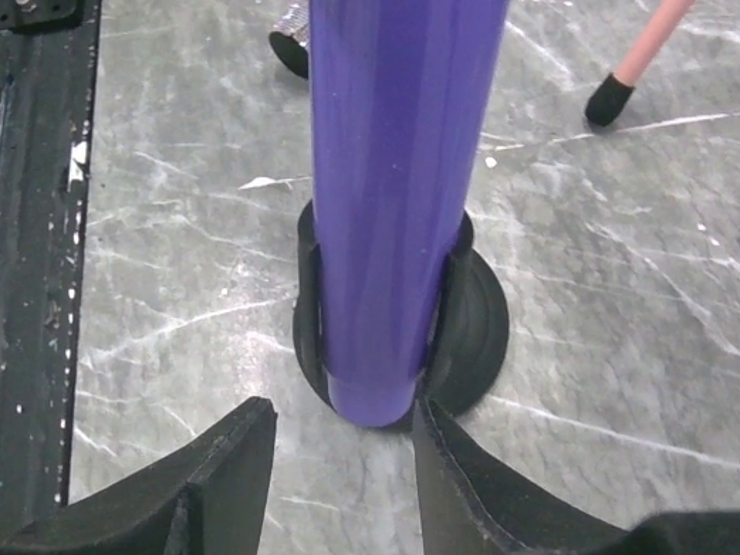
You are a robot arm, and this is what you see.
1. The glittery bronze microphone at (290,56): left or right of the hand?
left
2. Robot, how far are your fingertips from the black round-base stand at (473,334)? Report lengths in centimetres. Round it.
18cm
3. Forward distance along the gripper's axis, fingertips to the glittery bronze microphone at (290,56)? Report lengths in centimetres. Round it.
31cm
